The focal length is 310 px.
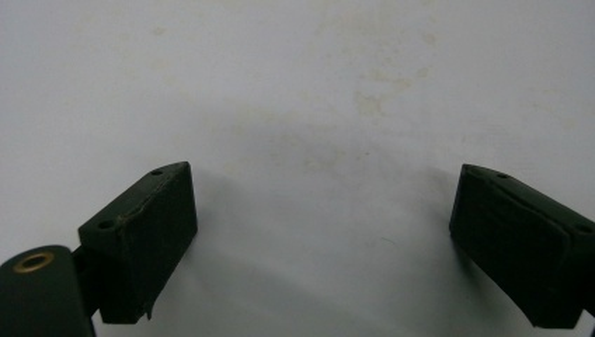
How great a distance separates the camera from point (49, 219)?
104 mm

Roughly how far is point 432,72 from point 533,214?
0.088 metres

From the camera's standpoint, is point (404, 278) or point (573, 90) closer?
point (404, 278)

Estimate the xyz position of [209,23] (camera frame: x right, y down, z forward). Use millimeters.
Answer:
(-42, -70, 146)

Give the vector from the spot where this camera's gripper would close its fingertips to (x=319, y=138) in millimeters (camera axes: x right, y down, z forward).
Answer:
(0, -18, 7)

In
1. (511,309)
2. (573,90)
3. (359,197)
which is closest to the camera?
(511,309)

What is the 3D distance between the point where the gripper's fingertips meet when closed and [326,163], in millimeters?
9

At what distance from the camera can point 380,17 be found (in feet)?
0.490

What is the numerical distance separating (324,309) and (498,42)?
144mm

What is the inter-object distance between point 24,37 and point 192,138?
10.1 cm

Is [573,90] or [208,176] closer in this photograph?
[208,176]

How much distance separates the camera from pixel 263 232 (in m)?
0.103

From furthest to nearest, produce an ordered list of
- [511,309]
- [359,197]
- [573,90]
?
[573,90], [359,197], [511,309]

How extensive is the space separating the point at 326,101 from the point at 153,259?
0.088 m

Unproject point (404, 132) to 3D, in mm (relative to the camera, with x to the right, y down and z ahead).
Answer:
(43, -14, 121)

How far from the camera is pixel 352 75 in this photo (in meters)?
0.133

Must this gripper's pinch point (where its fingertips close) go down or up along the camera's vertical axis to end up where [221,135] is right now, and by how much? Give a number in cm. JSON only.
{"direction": "up", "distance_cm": 1.9}

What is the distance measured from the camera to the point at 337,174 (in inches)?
4.43

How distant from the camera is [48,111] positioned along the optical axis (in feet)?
0.402

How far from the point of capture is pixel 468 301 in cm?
9.5

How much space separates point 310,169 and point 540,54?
0.407ft

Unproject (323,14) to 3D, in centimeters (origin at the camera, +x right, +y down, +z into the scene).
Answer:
(1.3, -7.6, 15.0)

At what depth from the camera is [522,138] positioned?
0.121m

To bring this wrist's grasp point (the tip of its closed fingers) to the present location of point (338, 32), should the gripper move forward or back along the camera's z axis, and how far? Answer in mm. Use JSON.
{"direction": "forward", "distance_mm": 32}

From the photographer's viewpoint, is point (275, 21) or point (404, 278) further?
point (275, 21)

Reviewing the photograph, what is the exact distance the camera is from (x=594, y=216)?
0.353 feet

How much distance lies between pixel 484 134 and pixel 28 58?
19.8 centimetres
